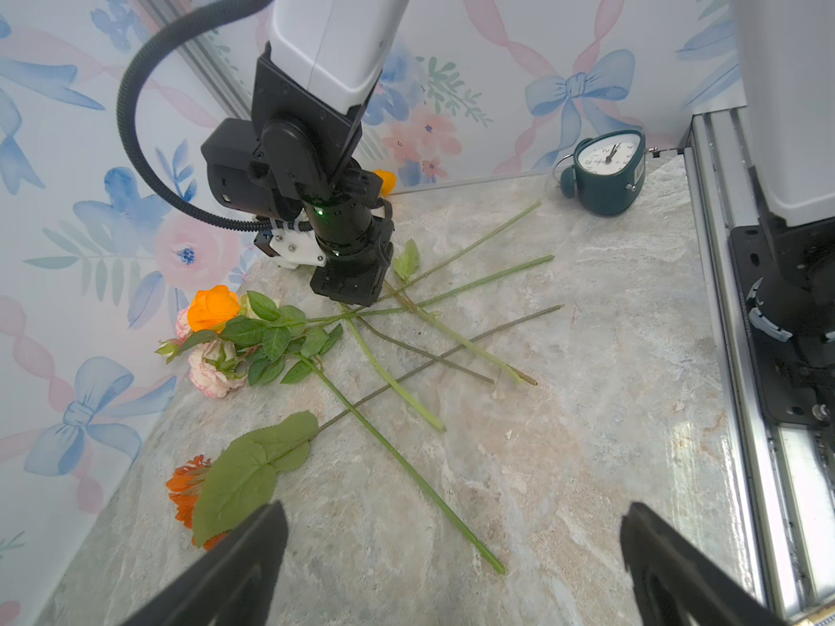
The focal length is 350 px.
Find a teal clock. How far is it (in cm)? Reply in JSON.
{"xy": [604, 177], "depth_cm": 41.0}
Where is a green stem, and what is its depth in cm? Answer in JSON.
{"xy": [416, 477], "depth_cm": 34.7}
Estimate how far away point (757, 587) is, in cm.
23.8
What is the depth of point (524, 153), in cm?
58.1
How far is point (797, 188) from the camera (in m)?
0.20
